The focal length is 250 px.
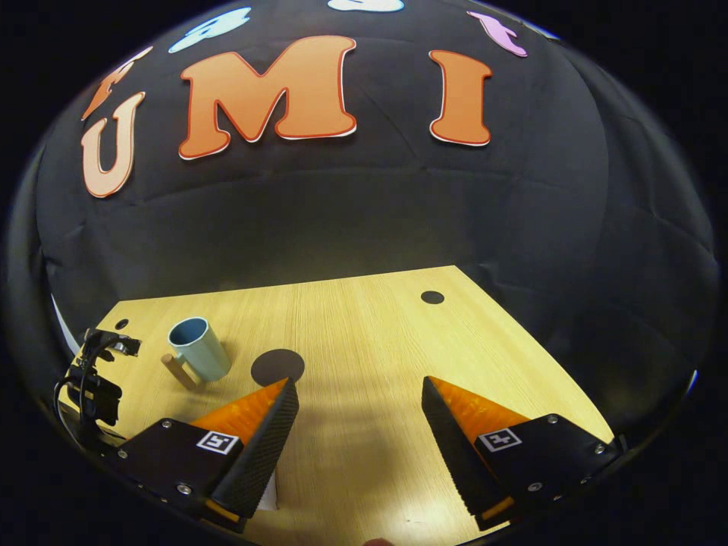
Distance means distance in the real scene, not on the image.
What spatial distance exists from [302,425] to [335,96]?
0.615m

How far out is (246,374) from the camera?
13.16 inches

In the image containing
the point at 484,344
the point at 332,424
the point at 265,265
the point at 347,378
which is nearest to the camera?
the point at 332,424

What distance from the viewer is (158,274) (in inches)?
19.38

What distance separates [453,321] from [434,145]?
41.8cm

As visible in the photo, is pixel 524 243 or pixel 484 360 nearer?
pixel 484 360

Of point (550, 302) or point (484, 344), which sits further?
point (550, 302)

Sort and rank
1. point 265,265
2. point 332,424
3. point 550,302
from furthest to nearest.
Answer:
point 550,302 > point 265,265 > point 332,424

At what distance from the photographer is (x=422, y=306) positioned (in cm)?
50.4

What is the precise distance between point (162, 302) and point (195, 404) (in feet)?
1.433

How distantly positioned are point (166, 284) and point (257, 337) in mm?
375

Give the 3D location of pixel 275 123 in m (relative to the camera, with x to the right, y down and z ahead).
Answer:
(-0.163, -0.324, 0.357)

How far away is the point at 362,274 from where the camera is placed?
0.623 meters

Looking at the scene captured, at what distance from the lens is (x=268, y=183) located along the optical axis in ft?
1.424

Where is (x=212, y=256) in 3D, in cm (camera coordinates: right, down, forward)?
(-36.3, -4.7, 50.5)

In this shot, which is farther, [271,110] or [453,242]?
[453,242]

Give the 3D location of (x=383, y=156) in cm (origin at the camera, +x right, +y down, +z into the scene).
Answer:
(4.1, -26.9, 44.5)

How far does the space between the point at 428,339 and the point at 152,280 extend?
0.728 metres

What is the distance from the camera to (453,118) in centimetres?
40.6

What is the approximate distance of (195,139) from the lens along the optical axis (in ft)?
1.061

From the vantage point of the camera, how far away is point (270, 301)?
1.785 feet

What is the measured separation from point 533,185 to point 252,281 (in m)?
0.822

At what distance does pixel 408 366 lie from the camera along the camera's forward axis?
352mm
